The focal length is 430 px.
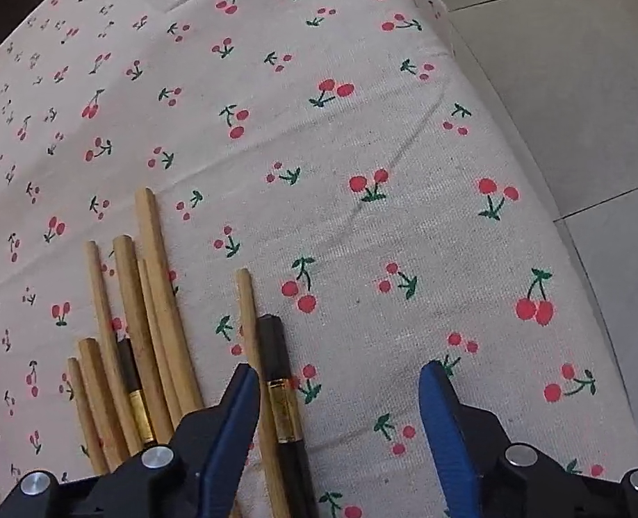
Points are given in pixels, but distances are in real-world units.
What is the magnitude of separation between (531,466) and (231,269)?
0.385 feet

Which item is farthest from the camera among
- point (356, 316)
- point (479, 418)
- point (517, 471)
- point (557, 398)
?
point (356, 316)

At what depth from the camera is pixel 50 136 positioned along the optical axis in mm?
202

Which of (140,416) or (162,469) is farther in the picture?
(140,416)

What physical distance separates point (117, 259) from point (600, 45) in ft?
1.79

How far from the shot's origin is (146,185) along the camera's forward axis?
17.6cm

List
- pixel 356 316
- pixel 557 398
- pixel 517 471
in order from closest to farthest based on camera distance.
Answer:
pixel 517 471 → pixel 557 398 → pixel 356 316

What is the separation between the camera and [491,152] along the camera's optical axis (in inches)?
5.38

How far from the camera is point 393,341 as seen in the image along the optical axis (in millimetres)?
130

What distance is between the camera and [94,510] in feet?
0.21

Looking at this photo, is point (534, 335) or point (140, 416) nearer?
point (534, 335)

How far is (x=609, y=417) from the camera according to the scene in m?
0.10

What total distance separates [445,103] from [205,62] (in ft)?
0.37

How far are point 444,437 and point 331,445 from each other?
4.7 centimetres

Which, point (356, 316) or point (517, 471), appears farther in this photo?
point (356, 316)

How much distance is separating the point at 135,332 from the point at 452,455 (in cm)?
12.3

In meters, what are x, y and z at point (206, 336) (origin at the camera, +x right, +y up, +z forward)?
(-0.041, -0.028, 0.150)

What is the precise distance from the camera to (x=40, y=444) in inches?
6.54

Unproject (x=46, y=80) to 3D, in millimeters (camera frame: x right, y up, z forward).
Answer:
(-183, 120, 226)

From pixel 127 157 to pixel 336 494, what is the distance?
0.545 feet

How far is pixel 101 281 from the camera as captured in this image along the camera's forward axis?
0.560ft

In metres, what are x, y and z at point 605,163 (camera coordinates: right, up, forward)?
(0.294, 0.101, 0.363)

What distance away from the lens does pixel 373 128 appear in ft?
0.49
